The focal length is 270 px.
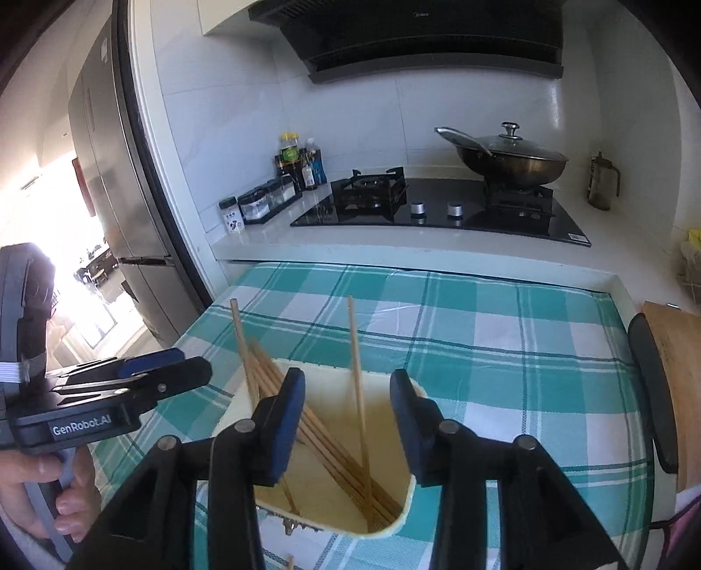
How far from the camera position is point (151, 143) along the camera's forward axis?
0.477 meters

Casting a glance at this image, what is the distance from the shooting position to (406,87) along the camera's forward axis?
71.3cm

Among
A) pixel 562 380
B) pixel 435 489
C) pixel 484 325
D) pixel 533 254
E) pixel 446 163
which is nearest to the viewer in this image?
pixel 435 489

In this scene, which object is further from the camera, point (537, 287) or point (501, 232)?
point (501, 232)

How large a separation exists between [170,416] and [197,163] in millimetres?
677

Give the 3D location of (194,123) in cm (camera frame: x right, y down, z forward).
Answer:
(-44.8, -53.1, 57.0)

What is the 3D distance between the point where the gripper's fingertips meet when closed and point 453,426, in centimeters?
6.4

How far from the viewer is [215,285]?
781mm

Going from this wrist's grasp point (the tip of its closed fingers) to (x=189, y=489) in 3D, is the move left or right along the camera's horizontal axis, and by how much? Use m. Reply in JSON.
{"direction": "left", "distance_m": 0.049}

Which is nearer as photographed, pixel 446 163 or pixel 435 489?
pixel 435 489

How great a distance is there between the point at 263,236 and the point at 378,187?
0.350m

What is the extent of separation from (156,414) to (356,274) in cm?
47.4

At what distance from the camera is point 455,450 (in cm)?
6.5

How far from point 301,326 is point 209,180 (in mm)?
577

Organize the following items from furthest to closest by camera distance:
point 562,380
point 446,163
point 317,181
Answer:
point 317,181
point 446,163
point 562,380

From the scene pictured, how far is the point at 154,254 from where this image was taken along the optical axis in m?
0.831

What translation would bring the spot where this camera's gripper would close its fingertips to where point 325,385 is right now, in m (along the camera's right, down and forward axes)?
(-0.019, 0.037, 0.106)

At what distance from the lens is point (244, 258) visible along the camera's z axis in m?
0.708

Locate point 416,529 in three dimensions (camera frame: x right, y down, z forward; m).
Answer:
(0.071, 0.227, 0.194)

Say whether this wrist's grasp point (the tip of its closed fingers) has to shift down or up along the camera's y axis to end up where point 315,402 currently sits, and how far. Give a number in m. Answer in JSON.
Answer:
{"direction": "down", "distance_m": 0.058}

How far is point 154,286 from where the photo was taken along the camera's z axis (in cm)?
101.9

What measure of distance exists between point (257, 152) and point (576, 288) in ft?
3.418

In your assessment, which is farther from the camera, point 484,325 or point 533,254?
point 533,254

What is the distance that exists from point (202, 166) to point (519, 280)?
0.869 m

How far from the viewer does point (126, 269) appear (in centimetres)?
110.5

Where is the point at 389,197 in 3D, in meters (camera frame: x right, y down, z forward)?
(0.121, -0.292, 0.700)

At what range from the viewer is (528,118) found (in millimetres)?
600
